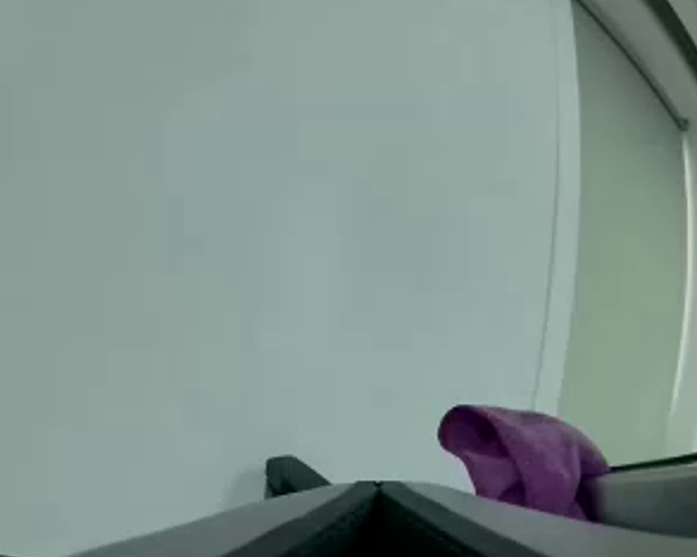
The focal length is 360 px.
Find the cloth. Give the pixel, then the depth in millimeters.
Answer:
[522,453], 140 millimeters

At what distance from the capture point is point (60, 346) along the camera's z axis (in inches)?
13.85

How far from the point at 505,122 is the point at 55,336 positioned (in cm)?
85.3

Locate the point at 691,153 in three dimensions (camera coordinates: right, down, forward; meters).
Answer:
(2.455, -0.977, 1.919)

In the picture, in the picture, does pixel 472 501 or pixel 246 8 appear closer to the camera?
pixel 472 501

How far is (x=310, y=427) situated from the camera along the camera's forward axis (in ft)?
1.55

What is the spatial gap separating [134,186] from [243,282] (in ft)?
0.58

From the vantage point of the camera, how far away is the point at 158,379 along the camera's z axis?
1.298ft

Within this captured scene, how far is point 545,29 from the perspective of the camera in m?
0.83

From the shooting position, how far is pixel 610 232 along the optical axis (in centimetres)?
124.0

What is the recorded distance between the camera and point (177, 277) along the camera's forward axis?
414mm

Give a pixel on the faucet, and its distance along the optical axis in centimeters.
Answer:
(293, 474), 38.6 centimeters

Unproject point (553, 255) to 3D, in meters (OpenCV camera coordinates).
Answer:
(0.466, -0.058, 0.749)

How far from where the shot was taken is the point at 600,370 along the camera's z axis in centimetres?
114.9

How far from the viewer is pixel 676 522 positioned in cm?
9.5

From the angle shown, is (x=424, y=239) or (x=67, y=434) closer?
(x=67, y=434)

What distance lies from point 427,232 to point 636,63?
2.27 metres

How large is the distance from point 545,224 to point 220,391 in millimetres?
732

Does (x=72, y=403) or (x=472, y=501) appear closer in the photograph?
(x=472, y=501)
